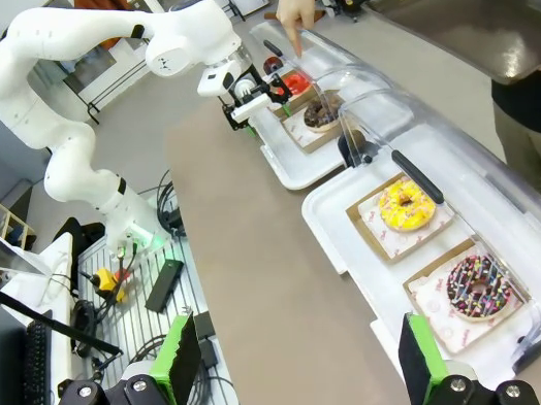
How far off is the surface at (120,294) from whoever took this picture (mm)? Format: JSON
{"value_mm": 991}
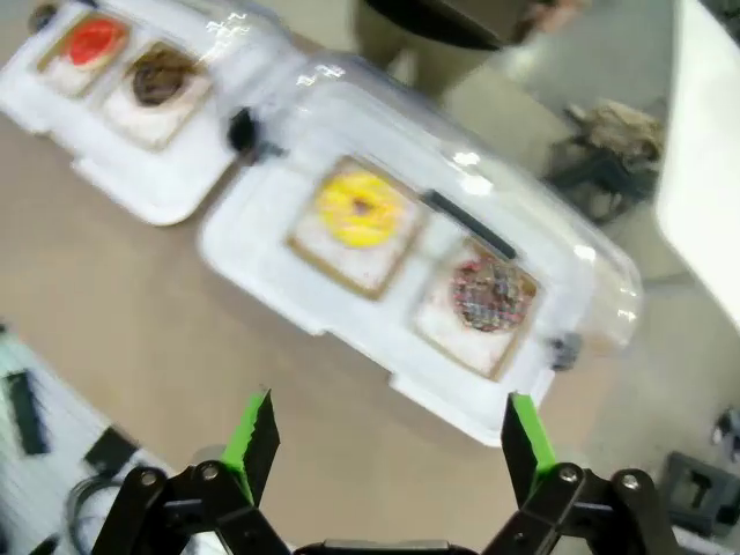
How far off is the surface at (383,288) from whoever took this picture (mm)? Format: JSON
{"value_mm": 502}
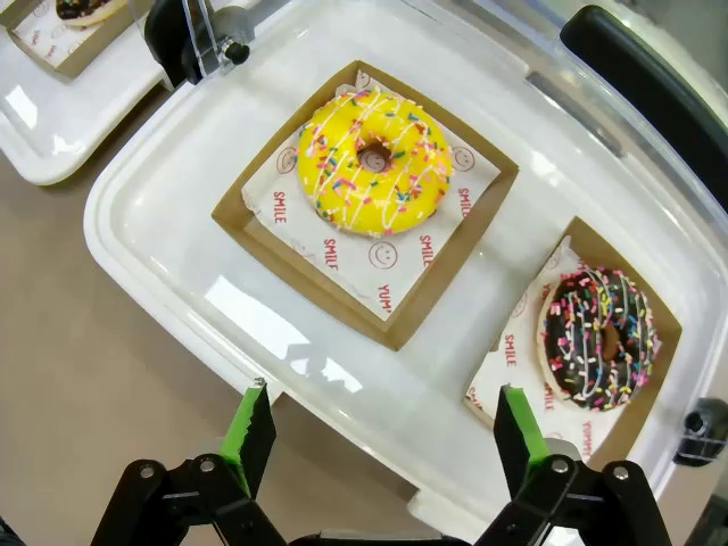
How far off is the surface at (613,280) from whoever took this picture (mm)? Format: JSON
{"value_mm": 235}
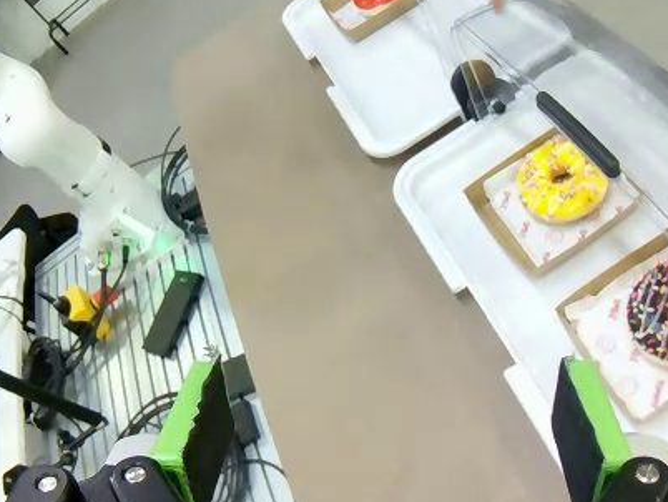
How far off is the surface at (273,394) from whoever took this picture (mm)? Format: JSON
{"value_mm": 643}
